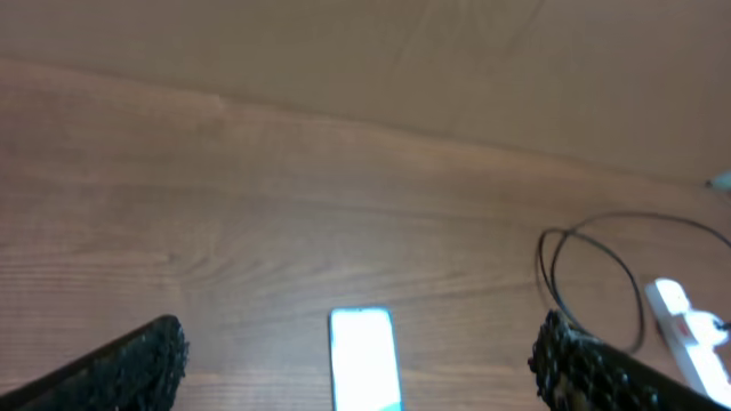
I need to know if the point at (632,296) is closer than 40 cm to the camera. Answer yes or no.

No.

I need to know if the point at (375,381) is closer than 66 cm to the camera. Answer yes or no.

Yes.

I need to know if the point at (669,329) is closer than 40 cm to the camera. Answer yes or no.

No.

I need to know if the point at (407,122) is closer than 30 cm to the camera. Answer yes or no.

No.

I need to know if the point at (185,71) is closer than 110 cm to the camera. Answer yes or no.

Yes.

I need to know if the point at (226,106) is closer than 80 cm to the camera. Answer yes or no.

Yes.

